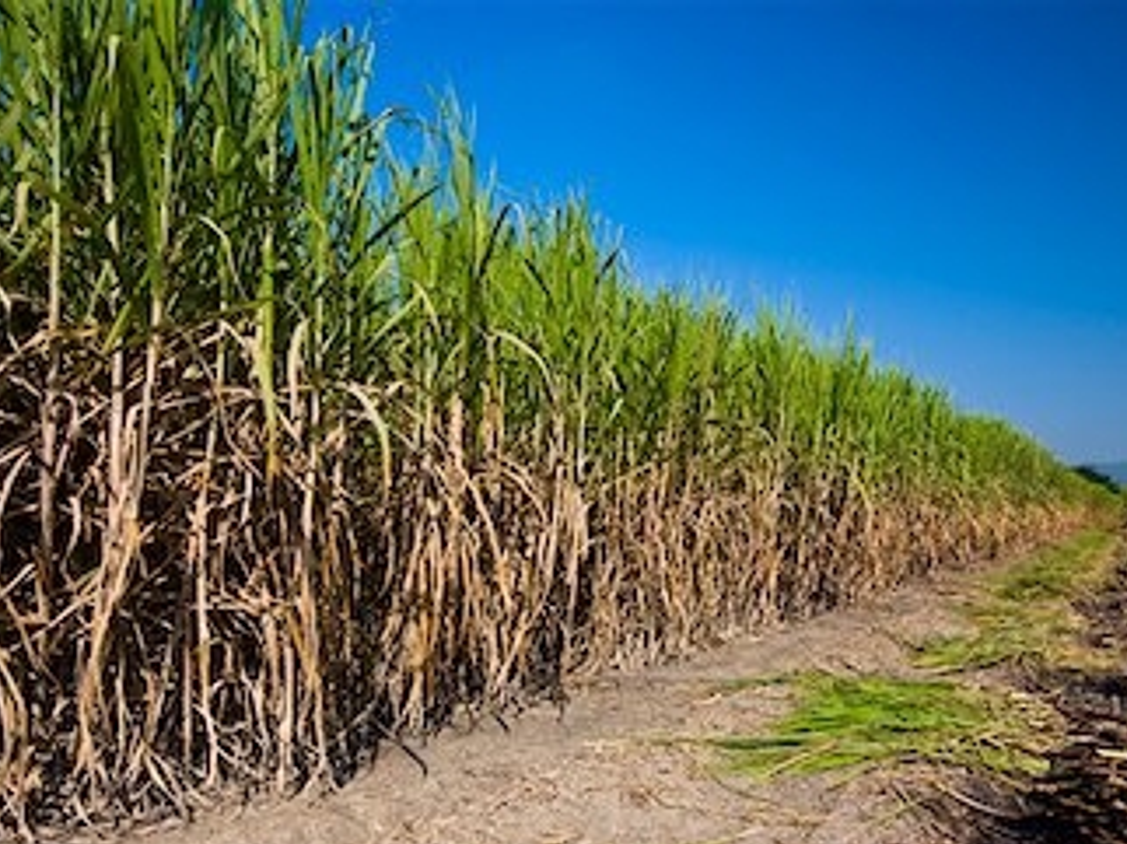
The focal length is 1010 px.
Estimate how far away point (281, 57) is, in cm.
376.9
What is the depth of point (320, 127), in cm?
378.9
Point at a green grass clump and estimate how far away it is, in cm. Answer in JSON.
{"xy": [887, 730], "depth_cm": 474.8}
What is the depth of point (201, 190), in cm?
358.6
